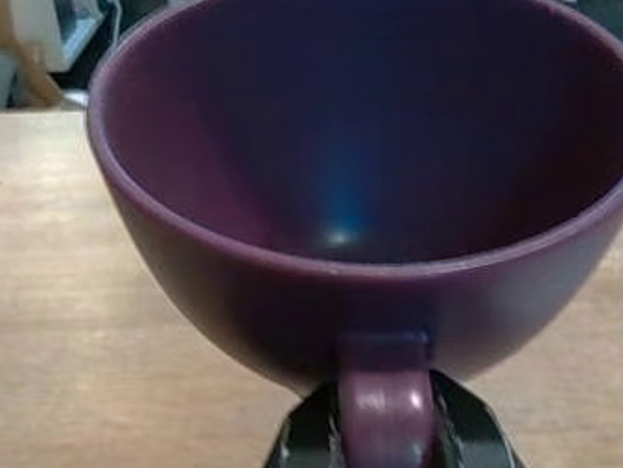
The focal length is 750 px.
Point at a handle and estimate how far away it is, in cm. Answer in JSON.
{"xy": [387, 398], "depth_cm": 9.0}
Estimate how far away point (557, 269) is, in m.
0.097
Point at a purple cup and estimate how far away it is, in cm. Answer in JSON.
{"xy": [371, 172], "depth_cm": 16.9}
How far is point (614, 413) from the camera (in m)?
0.266
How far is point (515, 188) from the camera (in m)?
0.152
